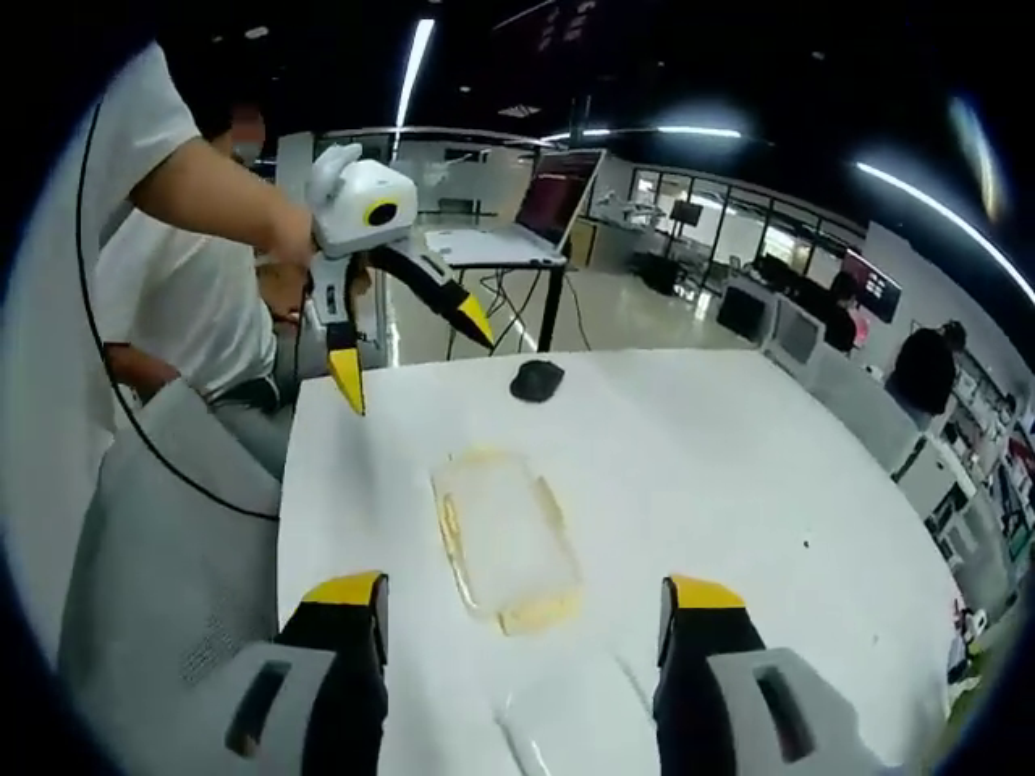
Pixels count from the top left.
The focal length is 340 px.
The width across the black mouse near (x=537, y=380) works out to 6.1 cm.
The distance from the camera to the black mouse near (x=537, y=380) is 48.7 cm.
